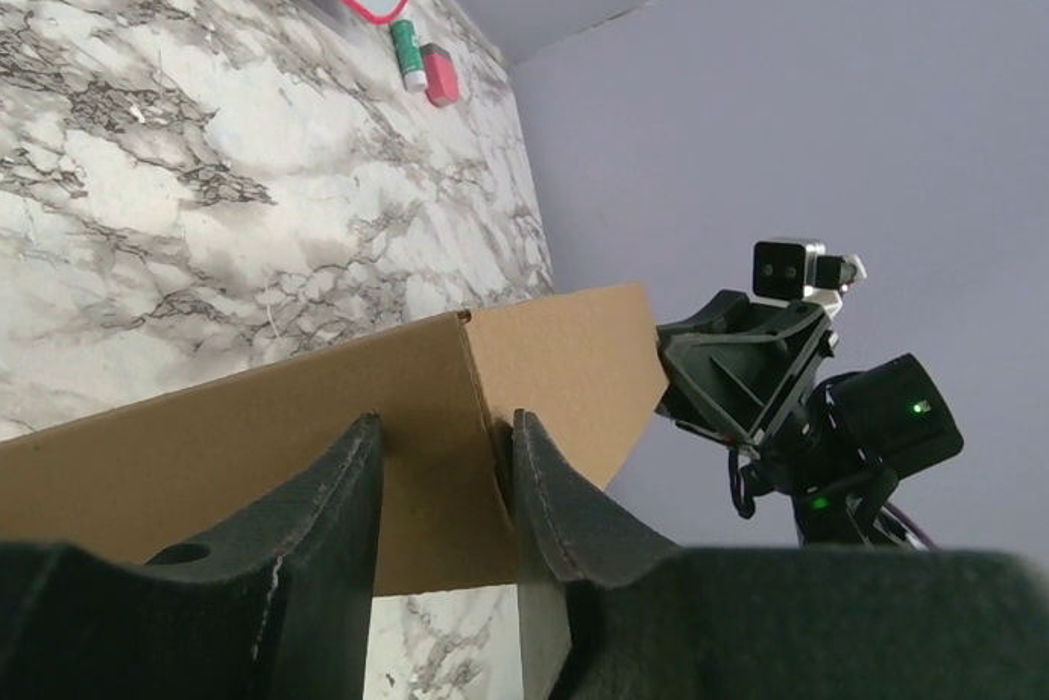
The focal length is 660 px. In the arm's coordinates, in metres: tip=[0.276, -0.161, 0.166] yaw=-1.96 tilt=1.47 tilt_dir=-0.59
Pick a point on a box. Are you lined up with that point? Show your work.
Box: pixel (113, 483)
Spot straight below the gripper: (10, 508)
Offset right in the image ≈ -0.012 m, after correcting for the viewing angle (in raw pixels, the point is right of the landing spot)
Offset up in the image ≈ -0.003 m
Image right, in the arm's axes = (cos(yaw), sin(yaw)) = (cos(-1.96), sin(-1.96)) = (-0.379, -0.925)
Image up, in the arm's axes = (-sin(yaw), cos(yaw)) = (0.925, -0.379)
Move = offset right * image right + offset up * image up = -0.012 * (-0.379, -0.925) + (-0.003) * (0.925, -0.379) = (0.002, 0.012) m
Goal = tip + move = (0.276, -0.161) + (0.002, 0.012) = (0.278, -0.149) m
Length of the move = sqrt(0.002^2 + 0.012^2) = 0.012 m
Lined up (within 0.02 m)? 0.012 < 0.02, so yes
